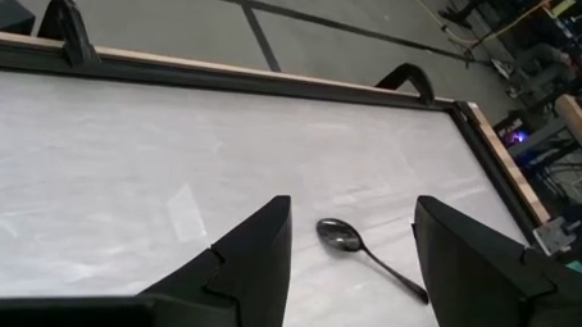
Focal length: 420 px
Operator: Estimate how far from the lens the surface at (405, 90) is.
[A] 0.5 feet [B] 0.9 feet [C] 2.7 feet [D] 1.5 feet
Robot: C
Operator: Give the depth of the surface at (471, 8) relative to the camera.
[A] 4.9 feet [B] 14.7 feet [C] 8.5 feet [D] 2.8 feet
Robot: B
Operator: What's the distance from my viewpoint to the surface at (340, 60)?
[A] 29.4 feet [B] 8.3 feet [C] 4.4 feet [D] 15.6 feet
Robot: B
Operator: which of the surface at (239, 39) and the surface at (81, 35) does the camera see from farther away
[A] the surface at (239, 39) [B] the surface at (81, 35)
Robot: A
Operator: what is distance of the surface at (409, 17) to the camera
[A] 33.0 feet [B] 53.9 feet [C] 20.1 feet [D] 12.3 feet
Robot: D
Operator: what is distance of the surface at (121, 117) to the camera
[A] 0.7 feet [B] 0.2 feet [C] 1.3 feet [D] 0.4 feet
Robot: C
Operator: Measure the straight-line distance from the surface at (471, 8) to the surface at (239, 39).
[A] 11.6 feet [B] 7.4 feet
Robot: A
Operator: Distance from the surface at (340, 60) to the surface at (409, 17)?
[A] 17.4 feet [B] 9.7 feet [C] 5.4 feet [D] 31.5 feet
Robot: C
